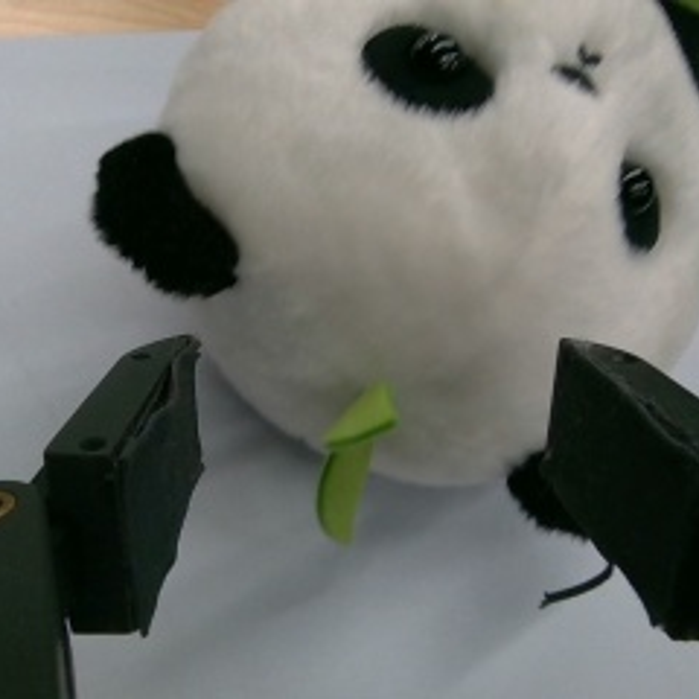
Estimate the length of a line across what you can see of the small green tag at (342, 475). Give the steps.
True size ≈ 3.4 cm
Endpoints: (322, 527), (378, 386)
Size in the image = sqrt((378 - 322)^2 + (527 - 386)^2) = 152 px
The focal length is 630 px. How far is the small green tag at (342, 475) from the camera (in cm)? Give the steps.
Depth = focal length * true size / size in the image = 630 * 3.4 / 152 = 14.1 cm
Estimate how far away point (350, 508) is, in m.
0.142
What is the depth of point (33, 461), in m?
0.156
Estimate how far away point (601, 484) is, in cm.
8.6
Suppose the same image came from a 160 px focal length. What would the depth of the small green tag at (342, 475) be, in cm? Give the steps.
Depth = focal length * true size / size in the image = 160 * 3.4 / 152 = 3.6 cm
